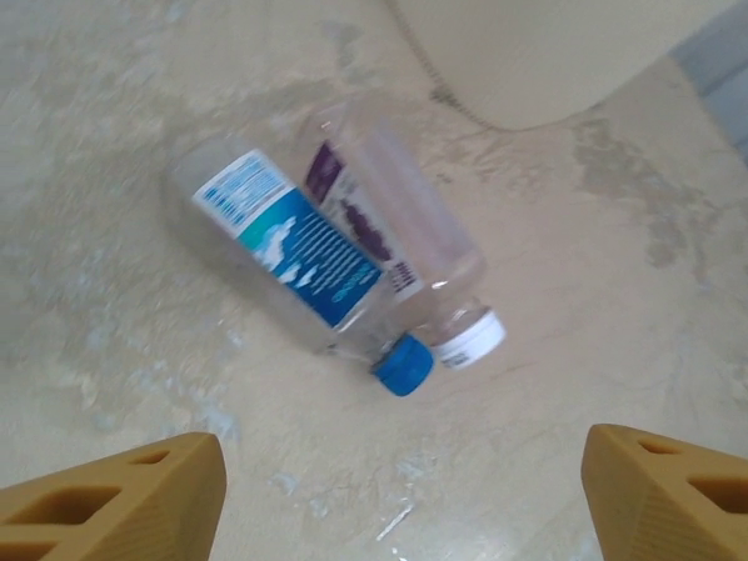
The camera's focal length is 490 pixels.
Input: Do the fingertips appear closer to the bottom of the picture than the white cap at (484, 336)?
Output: Yes.
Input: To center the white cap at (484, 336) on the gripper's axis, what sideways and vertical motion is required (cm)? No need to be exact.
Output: Go 5 centimeters right and 7 centimeters down.
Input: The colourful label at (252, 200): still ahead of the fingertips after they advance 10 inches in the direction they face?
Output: No.
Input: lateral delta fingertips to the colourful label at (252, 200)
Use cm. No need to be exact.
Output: From here, 7 centimeters left.
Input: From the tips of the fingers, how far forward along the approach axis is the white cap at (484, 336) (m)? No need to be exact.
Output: Close to 0.15 meters.
